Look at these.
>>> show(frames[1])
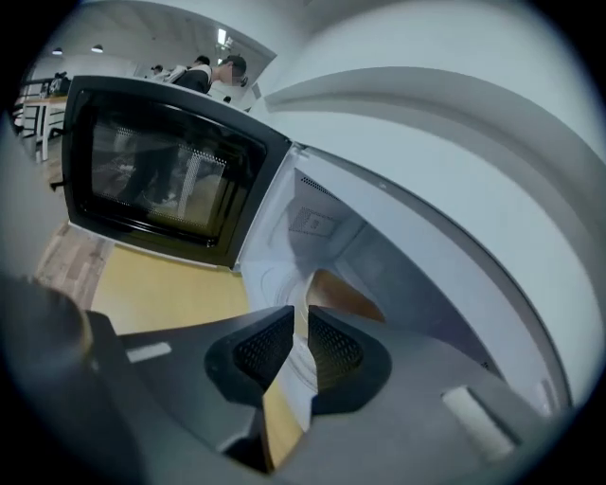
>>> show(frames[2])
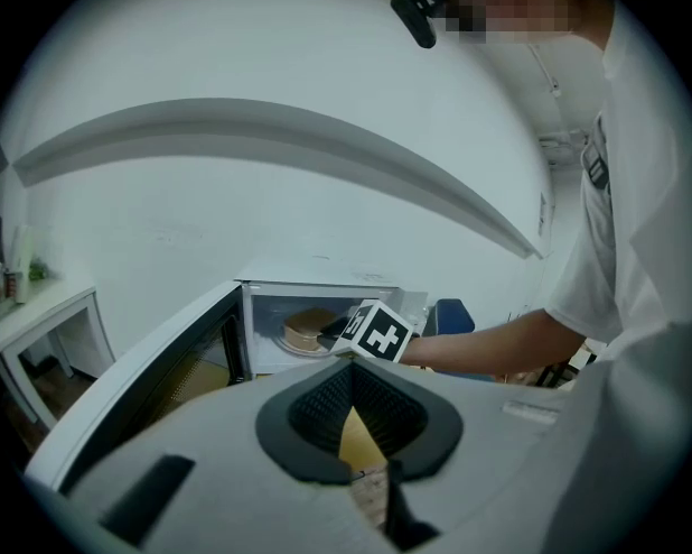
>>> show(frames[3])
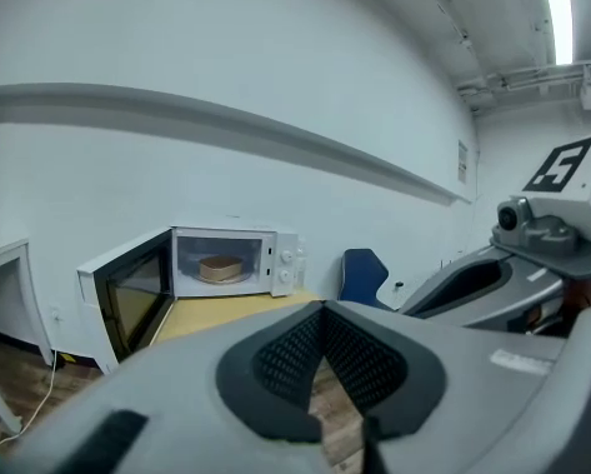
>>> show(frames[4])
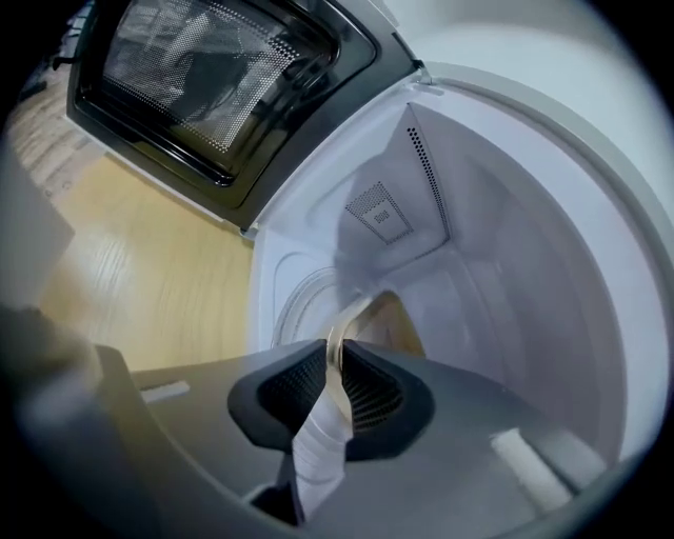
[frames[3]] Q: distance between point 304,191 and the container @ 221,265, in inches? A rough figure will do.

Around 26 in.

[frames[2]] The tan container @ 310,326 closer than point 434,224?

Yes.

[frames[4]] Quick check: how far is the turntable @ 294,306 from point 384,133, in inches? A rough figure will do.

Around 7 in.

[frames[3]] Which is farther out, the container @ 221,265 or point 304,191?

Point 304,191.

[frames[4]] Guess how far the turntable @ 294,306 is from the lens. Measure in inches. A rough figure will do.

Around 6 in.

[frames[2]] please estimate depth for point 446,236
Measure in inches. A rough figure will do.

Around 37 in.

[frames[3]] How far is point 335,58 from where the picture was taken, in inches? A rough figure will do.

Around 34 in.

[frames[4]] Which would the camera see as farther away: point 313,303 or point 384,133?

Point 313,303.

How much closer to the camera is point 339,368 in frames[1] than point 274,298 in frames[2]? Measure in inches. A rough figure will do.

20 in.

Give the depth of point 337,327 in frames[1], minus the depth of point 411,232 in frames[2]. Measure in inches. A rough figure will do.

-30 in.

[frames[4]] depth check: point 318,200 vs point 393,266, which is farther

Point 393,266.

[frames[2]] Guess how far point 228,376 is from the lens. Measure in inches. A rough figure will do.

Around 10 in.

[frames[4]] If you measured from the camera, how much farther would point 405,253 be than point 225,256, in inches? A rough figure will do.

Around 5 in.

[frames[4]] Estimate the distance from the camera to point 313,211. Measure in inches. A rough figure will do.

Around 7 in.

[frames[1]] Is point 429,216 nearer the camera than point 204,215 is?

Yes.

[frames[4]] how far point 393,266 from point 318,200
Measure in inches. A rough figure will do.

Around 9 in.

